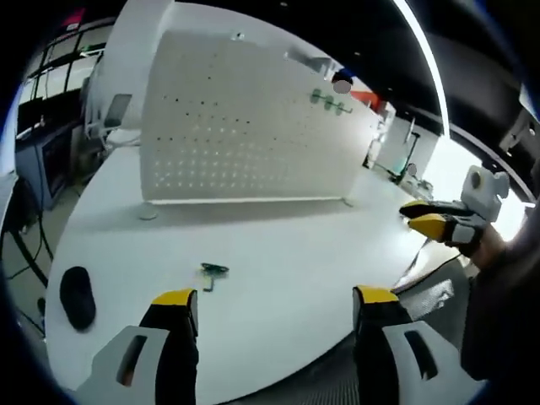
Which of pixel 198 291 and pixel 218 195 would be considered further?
pixel 218 195

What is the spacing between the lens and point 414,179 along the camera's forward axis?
3106mm

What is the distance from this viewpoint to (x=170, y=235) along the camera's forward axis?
0.292 meters

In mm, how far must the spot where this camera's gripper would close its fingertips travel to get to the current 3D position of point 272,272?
187

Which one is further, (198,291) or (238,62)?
(238,62)

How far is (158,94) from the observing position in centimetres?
22.7

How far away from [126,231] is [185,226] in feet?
0.410

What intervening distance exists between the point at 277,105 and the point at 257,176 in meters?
0.181

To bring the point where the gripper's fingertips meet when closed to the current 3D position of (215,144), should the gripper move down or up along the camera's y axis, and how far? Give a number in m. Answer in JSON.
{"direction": "up", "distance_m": 0.178}

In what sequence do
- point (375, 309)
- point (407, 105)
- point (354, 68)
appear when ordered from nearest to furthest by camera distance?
point (375, 309), point (354, 68), point (407, 105)

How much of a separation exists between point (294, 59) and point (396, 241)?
10.546ft

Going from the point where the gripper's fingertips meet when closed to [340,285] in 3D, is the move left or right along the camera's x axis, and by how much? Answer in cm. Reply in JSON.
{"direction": "right", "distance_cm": 13.4}

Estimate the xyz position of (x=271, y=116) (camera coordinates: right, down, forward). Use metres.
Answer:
(-0.004, -0.199, 0.366)

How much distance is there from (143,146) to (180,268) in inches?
9.42

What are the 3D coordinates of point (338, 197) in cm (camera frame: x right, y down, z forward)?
(26.6, -3.7, 69.1)

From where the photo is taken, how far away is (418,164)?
381.2cm

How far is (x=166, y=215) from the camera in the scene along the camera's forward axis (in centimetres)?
33.2

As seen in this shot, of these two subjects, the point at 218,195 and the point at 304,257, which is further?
the point at 218,195

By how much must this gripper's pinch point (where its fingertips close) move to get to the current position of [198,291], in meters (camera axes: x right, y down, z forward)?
(-0.105, 0.073, 0.099)

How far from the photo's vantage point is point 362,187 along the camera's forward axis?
99.4 cm

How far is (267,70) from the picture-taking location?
29.3 centimetres

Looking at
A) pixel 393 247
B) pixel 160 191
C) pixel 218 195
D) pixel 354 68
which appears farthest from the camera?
pixel 354 68

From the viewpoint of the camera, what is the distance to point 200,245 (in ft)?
0.980

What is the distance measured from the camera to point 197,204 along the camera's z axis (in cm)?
39.9

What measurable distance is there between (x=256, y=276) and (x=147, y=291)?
17.8cm

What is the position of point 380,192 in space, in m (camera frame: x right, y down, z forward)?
(0.749, -0.093, 1.081)

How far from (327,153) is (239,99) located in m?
0.320
